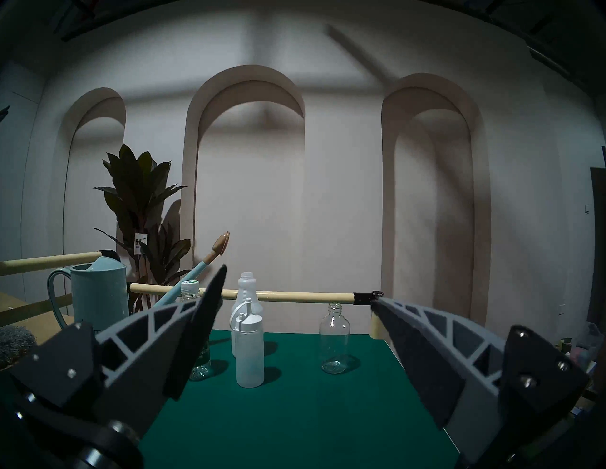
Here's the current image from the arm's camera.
1. Find a white bottle. Give the pixel, then the depth in feet. It may not be in the frame, in which case answer "N/A".
column 250, row 355, 1.3 ft
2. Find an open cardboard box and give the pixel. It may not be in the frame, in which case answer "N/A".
N/A
3. Find the depth of the point at column 155, row 277. (in feet)
4.4 ft
